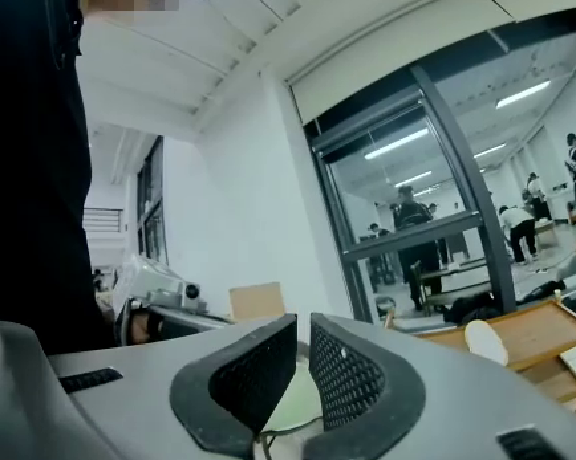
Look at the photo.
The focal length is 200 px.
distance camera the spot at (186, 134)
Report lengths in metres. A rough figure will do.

About 1.85 metres.

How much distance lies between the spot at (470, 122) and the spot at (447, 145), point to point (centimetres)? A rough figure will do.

About 59 centimetres.

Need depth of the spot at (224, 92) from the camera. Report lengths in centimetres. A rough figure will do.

About 155 centimetres.

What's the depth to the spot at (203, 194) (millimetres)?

About 1888 millimetres.

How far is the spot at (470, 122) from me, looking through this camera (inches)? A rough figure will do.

About 40 inches.

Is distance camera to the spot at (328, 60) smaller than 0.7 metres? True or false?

False.

